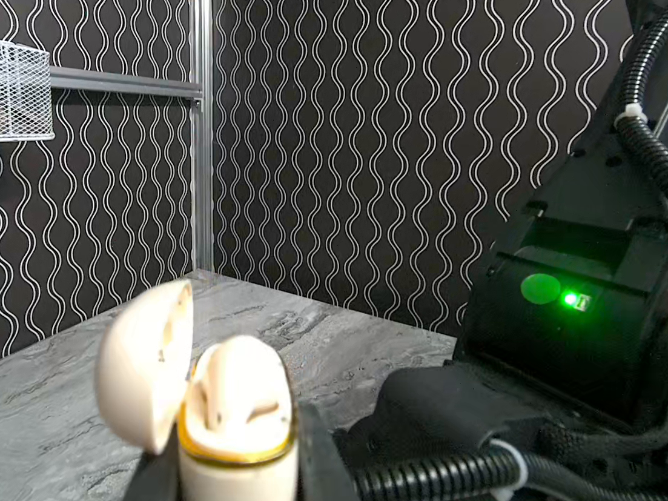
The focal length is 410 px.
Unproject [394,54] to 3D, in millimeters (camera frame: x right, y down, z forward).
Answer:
(100, -320, 710)

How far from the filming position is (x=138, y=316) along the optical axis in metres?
0.072

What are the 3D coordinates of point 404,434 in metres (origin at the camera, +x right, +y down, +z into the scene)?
(0.023, 0.062, 0.170)

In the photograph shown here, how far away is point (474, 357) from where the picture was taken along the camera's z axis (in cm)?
24.0

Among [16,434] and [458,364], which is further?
[16,434]

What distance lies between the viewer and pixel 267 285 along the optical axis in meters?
0.937

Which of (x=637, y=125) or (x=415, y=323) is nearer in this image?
(x=637, y=125)

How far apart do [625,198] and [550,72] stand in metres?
0.508

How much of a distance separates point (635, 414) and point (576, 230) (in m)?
0.074

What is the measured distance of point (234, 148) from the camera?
89.3 centimetres

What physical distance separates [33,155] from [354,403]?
59.0 cm

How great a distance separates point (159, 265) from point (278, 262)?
0.870 ft

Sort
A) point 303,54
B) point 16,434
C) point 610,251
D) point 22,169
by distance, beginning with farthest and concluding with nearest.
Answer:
point 303,54 → point 22,169 → point 16,434 → point 610,251

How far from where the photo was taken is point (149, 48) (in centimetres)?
73.1

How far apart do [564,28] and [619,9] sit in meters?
0.058

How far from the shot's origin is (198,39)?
0.835 metres

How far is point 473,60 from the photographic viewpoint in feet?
2.201

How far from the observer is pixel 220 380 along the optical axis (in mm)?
73

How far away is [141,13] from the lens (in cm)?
70.0

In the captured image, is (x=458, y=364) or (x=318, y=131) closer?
(x=458, y=364)

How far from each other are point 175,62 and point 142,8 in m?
0.127

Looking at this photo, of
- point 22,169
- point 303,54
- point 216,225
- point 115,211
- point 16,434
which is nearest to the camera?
point 16,434

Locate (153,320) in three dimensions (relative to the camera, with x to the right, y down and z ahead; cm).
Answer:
(-3.3, 1.2, 7.2)
